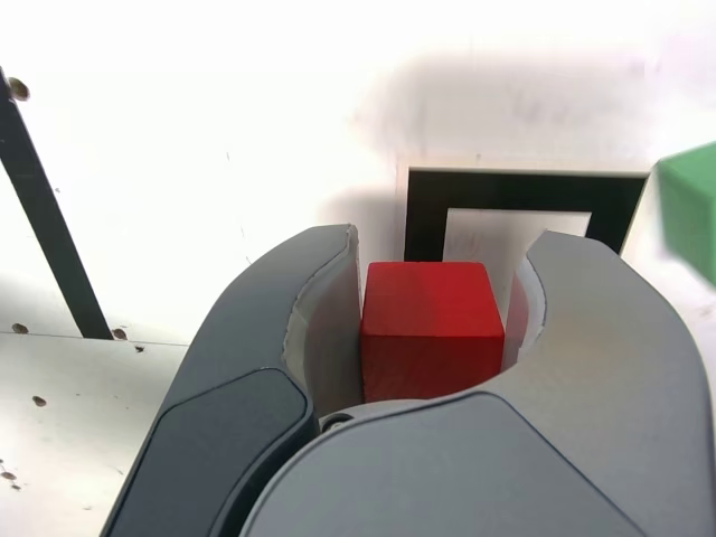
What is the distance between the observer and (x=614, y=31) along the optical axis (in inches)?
5.96

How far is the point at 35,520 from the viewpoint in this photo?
39.1 cm

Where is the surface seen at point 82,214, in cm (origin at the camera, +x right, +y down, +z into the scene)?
(-13.5, -2.7, 21.4)

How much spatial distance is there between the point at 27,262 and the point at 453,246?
22.5 cm

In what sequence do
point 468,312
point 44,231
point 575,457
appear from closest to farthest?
1. point 575,457
2. point 468,312
3. point 44,231

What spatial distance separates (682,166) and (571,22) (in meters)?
0.069

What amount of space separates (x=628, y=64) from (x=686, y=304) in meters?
0.120

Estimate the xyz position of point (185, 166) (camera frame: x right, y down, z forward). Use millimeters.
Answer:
(-76, -46, 195)

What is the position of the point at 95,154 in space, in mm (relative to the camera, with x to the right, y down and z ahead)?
(-118, -52, 197)

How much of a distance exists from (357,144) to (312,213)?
3.8 centimetres

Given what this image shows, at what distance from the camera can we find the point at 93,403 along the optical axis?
29.2 centimetres

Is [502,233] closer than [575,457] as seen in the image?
No

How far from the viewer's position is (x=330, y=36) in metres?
0.161

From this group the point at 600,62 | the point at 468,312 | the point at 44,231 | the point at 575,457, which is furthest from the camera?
the point at 44,231

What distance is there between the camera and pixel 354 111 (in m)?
0.175

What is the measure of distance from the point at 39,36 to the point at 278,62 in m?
0.096

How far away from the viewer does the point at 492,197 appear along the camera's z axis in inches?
7.40

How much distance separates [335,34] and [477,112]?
6.2cm

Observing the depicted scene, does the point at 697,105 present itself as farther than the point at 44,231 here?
No

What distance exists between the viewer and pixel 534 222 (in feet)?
0.630

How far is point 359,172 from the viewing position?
0.189 meters

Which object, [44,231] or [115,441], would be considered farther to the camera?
[115,441]

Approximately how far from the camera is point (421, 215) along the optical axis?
0.196 metres
